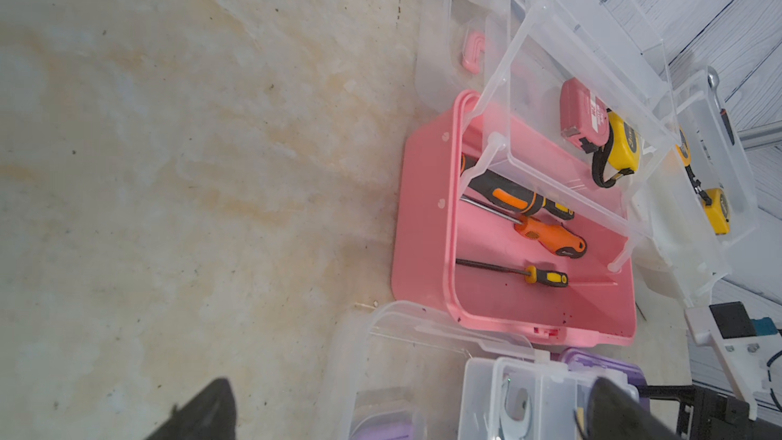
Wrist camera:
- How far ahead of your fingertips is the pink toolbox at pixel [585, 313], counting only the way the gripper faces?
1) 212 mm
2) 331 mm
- 1)
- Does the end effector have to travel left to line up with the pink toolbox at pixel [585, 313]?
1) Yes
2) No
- 2)
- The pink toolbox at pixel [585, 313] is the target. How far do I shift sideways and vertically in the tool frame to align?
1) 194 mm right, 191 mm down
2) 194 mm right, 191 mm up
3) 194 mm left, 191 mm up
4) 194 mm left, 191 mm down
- 1)
